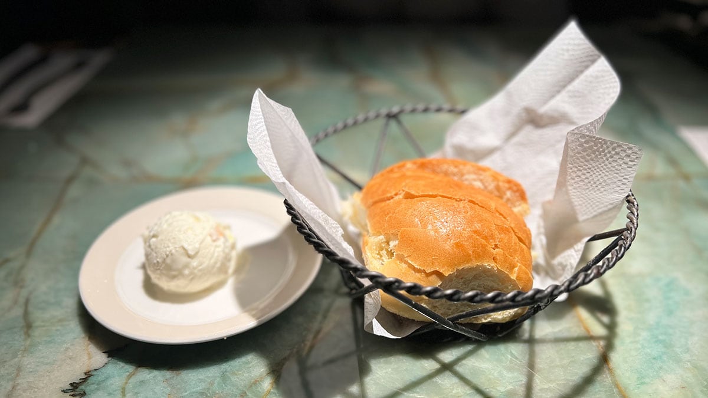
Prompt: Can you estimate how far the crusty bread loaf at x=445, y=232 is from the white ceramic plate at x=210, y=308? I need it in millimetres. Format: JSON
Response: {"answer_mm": 159}

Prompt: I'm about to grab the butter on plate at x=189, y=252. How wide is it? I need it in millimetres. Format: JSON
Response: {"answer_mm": 62}

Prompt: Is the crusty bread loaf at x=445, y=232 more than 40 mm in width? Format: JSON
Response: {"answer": true}

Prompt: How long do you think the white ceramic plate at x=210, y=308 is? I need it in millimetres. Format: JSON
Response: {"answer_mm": 155}

